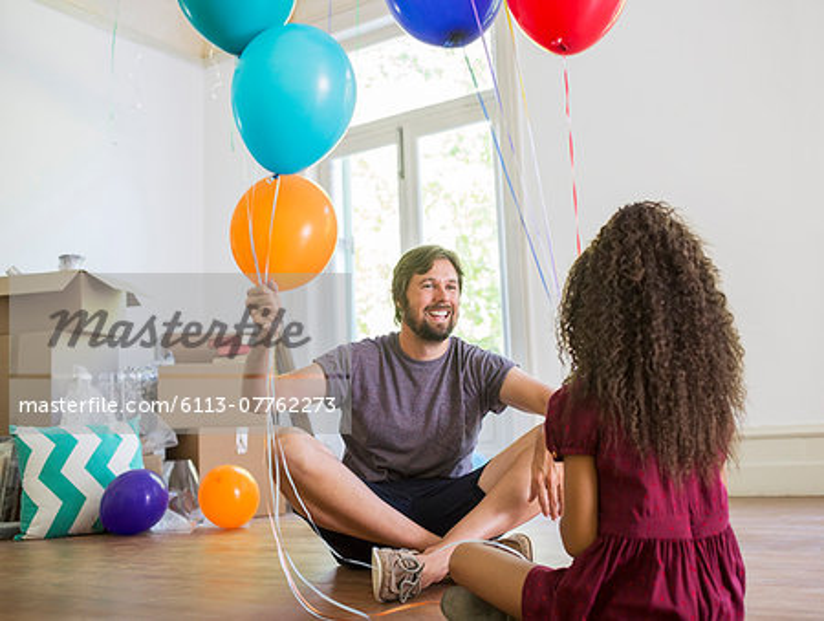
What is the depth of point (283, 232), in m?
1.62
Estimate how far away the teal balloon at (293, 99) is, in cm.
144.7
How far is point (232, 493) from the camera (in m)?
2.62
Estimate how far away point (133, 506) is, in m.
2.58
